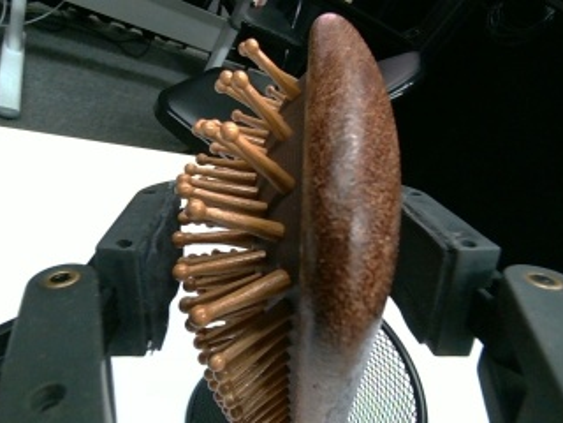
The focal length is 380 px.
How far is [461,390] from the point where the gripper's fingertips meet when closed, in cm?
35.1

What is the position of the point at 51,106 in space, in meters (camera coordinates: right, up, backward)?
(-0.800, 0.366, -1.265)

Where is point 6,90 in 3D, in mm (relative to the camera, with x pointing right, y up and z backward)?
(-872, 383, -1135)

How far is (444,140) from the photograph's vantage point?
1264 mm

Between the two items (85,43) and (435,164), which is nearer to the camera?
(435,164)

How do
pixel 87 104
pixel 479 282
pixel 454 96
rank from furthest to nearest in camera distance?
pixel 87 104 > pixel 454 96 > pixel 479 282

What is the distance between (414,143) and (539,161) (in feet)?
1.198

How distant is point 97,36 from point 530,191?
6.007ft

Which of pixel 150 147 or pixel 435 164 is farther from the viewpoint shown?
pixel 150 147

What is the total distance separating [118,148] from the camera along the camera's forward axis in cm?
33.8

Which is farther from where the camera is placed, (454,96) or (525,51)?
(454,96)

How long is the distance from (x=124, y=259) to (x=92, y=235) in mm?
214

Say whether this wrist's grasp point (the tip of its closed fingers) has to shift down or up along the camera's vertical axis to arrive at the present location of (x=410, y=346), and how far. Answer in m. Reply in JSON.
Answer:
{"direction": "down", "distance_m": 0.125}

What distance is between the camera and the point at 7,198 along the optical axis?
0.799 feet

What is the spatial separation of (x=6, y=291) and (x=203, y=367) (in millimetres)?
125

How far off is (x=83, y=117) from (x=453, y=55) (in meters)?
1.256

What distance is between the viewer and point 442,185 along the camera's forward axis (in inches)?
49.81

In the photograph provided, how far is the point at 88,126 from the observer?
1305 mm

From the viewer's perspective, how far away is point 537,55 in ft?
3.504

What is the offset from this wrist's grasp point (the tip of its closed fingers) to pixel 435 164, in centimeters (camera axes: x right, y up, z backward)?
(49.7, 15.4, -117.3)

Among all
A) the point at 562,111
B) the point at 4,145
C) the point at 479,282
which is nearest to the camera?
the point at 479,282

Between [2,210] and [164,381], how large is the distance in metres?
0.152

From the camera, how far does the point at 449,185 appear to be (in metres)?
1.250

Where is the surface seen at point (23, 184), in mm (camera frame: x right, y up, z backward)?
(-185, 20, -259)

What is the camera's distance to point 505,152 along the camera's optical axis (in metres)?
1.137

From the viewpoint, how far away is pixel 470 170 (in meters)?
1.206

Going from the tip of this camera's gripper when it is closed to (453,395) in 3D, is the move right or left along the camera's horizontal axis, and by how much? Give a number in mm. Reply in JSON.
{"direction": "right", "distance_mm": 154}
